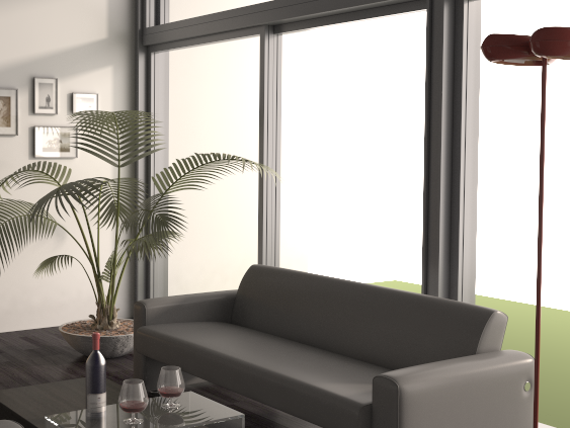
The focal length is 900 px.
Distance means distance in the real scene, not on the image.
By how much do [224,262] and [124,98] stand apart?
172 centimetres

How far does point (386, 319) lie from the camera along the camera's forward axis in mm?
4383

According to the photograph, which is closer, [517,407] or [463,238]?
[517,407]

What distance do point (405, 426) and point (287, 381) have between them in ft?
2.03

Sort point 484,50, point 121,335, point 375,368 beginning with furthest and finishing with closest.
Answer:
point 121,335 > point 375,368 > point 484,50

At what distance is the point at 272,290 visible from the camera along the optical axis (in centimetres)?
509

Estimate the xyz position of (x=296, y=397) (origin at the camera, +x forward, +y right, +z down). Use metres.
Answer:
(3.84, 0.04, 0.77)

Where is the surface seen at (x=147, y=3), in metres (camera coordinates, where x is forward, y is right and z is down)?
(7.04, -1.10, -1.68)

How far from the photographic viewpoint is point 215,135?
7712 mm

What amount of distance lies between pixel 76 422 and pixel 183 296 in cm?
180

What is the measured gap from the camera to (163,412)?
3.58 metres

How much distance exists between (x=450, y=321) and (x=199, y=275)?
389cm

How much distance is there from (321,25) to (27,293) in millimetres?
3053

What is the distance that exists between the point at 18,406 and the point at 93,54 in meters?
3.70

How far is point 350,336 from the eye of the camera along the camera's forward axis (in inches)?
178

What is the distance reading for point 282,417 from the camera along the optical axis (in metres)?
4.74

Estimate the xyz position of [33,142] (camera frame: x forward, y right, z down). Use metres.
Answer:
(6.69, -1.91, -0.55)

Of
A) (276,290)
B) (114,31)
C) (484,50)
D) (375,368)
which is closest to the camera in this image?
(484,50)

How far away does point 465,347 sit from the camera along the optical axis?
4.00 meters

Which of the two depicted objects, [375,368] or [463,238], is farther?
[463,238]

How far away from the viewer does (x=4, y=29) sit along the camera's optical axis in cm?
649

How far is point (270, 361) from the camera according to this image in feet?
13.7

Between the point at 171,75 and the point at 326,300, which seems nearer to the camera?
the point at 326,300
